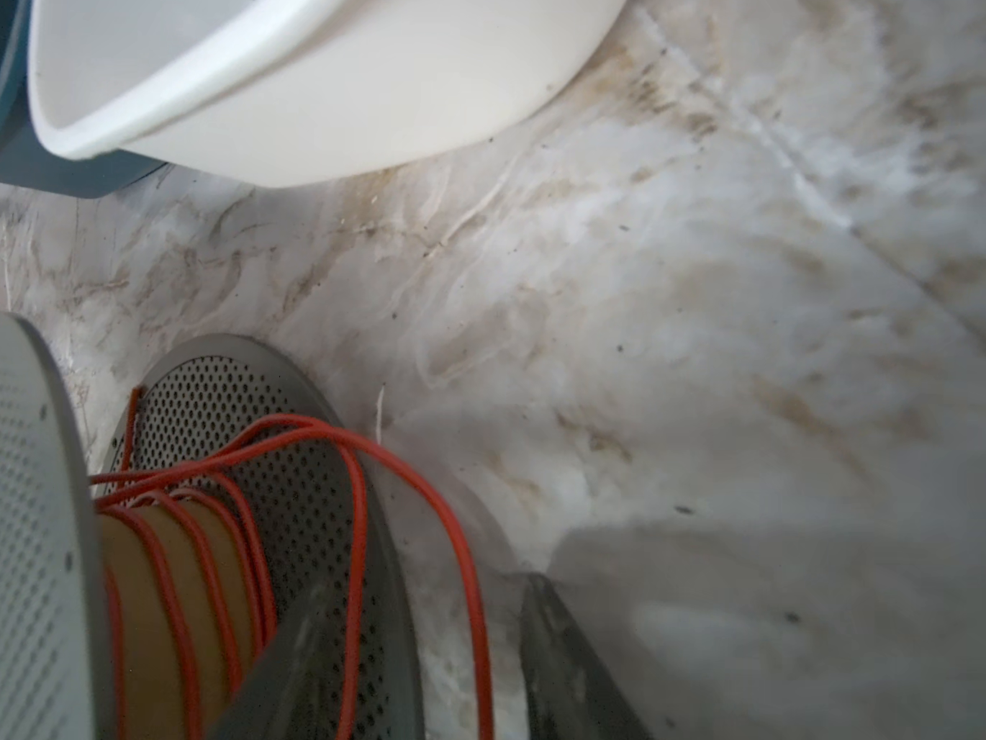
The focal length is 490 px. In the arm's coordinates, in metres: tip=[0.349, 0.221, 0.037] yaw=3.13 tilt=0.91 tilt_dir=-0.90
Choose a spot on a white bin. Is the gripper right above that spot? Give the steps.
White bin: at (276, 42)
Where the gripper would land: (465, 581)
Error right in the image ≈ 0.015 m (measured in the arm's xy plane; from this camera angle, the point appears left of the landing spot)
Error up in the image ≈ 0.077 m
Image right, in the arm's axes = (cos(yaw), sin(yaw)) = (cos(3.13), sin(3.13)) = (-1.000, 0.012)
Image up, in the arm's axes = (-sin(yaw), cos(yaw)) = (-0.012, -1.000)
Move = error right × image right + error up × image up = 0.015 × (-1.000, 0.012) + 0.077 × (-0.012, -1.000) = (-0.016, -0.077) m
New position = tip + move = (0.349, 0.221) + (-0.016, -0.077) = (0.333, 0.144) m
Length of the move = √((-0.016)² + (-0.077)²) = 0.079 m
Lined up (within 0.02 m)? 0.079 ≥ 0.02, so no
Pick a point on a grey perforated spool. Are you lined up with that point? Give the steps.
Grey perforated spool: at (223, 381)
Where the gripper would land: (465, 581)
Error right in the image ≈ -0.101 m
Error up in the image ≈ 0.047 m
Image right, in the arm's axes = (cos(yaw), sin(yaw)) = (cos(3.13), sin(3.13)) = (-1.000, 0.012)
Image up, in the arm's axes = (-sin(yaw), cos(yaw)) = (-0.012, -1.000)
Move = error right × image right + error up × image up = -0.101 × (-1.000, 0.012) + 0.047 × (-0.012, -1.000) = (0.100, -0.048) m
New position = tip + move = (0.349, 0.221) + (0.100, -0.048) = (0.449, 0.173) m
Length of the move = √(0.100² + (-0.048)²) = 0.111 m
Lined up (within 0.02 m)? 0.111 ≥ 0.02, so no
